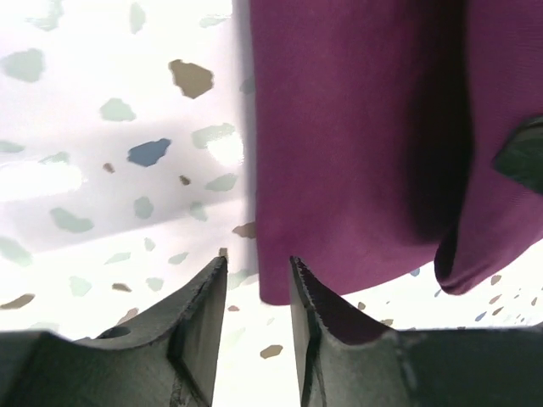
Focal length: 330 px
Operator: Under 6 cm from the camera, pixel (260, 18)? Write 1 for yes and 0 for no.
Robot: 0
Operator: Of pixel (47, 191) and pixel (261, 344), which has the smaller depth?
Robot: pixel (47, 191)
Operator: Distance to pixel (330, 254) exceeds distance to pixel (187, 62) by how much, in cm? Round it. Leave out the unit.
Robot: 7
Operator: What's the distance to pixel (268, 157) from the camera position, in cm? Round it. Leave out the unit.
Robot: 17
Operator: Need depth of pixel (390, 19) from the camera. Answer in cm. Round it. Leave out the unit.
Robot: 16
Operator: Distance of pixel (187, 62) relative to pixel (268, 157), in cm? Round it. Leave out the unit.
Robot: 6
